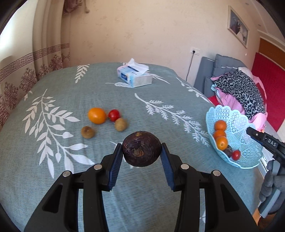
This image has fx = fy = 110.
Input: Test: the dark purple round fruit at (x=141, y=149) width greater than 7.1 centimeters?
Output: nope
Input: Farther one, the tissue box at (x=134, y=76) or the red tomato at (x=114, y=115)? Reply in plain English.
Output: The more distant is the tissue box.
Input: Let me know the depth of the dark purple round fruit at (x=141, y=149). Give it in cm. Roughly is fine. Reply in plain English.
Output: Around 11 centimeters.
